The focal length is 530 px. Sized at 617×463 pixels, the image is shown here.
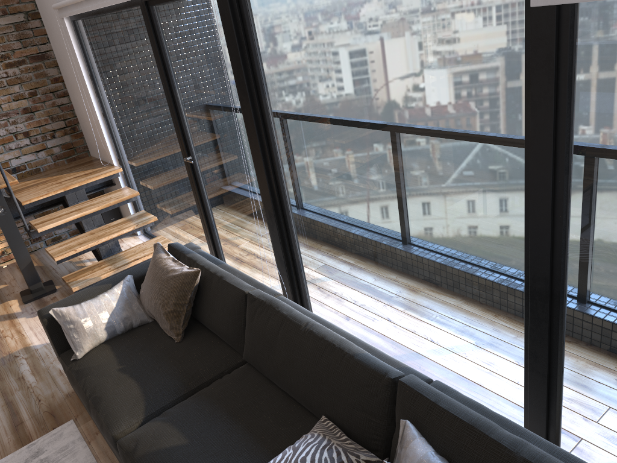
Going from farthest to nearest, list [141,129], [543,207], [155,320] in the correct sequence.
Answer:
1. [141,129]
2. [155,320]
3. [543,207]

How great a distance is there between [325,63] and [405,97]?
453 mm

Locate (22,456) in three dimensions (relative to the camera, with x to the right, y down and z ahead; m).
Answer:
(-1.49, 1.13, 2.79)

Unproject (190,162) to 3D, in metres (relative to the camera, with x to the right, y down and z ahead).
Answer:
(-0.80, -0.52, 3.63)

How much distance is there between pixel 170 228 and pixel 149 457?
2779mm

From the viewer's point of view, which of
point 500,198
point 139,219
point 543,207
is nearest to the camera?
point 543,207

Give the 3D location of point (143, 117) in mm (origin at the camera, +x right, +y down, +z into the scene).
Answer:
(-1277, -945, 4127)

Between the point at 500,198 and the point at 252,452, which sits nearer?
the point at 500,198

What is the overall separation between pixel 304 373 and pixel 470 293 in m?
0.74

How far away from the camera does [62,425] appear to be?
9.70 ft

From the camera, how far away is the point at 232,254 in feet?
12.6

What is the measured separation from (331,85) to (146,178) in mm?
2799

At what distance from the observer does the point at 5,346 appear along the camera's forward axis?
3.83 metres

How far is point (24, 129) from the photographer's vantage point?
201 inches

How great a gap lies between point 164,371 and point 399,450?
1386mm

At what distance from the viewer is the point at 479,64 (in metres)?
1.69

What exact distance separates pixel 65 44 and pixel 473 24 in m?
4.19

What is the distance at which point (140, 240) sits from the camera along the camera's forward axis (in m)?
5.21

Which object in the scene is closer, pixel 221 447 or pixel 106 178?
pixel 221 447

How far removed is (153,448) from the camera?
218cm

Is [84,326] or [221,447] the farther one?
[84,326]

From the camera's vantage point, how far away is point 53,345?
9.69 ft

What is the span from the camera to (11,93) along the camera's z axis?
16.3 feet
